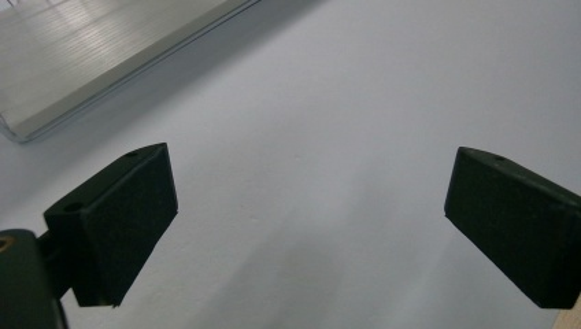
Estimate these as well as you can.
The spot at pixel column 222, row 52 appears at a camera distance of 22.4 cm.
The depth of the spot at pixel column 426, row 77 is 19.8 cm.
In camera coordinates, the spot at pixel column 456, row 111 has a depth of 18.1 cm.
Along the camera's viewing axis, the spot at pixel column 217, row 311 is 12.8 cm out.
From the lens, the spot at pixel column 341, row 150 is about 17.0 cm away.
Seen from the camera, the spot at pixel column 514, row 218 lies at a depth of 7.3 cm.
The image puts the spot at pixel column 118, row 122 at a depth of 19.3 cm.
